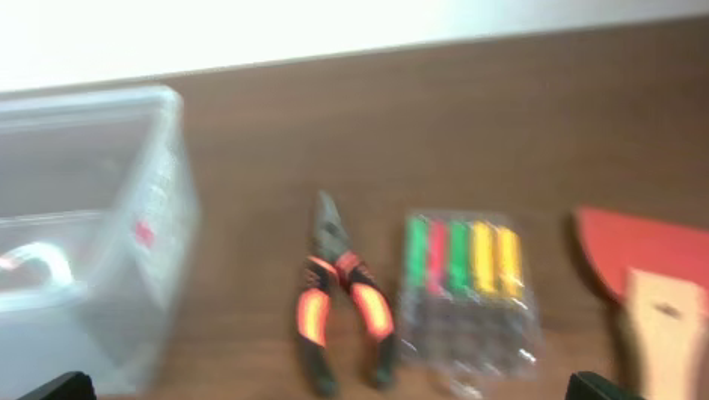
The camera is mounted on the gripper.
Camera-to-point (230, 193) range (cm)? around 39.8 centimeters
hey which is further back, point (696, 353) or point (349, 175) point (349, 175)
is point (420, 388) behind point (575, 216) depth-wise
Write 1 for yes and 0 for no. 0
